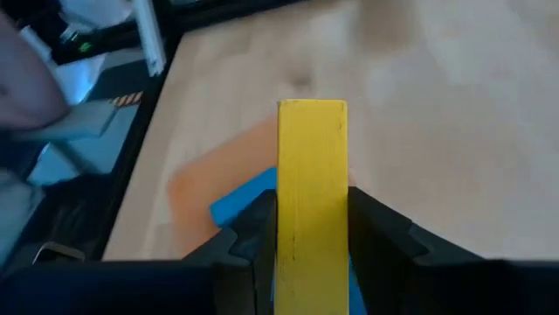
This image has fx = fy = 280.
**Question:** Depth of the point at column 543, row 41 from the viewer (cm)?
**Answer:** 29.7

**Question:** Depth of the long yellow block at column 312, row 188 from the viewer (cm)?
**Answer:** 9.6

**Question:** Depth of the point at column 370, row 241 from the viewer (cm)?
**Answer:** 7.7

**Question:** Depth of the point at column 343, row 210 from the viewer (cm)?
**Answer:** 9.4

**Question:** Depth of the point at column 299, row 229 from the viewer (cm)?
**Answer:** 9.3

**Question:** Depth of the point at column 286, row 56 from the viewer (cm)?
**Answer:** 40.4

